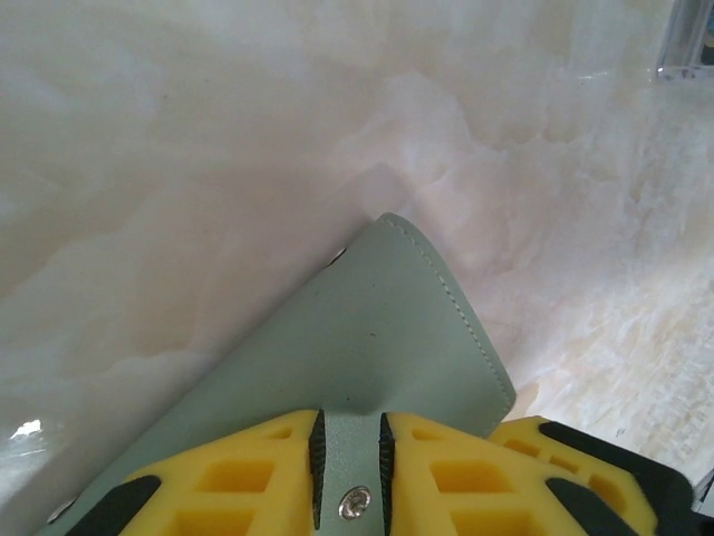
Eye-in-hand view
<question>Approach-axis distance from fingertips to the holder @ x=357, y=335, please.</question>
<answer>Approx. 1.0 cm.</answer>
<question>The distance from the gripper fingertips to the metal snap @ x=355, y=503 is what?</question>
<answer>Approx. 2.6 cm.</answer>
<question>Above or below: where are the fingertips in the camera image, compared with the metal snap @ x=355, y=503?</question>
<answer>Above.</answer>
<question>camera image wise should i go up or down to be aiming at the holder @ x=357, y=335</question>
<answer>Up.</answer>
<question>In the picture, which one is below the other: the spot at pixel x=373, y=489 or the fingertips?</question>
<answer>The spot at pixel x=373, y=489.</answer>
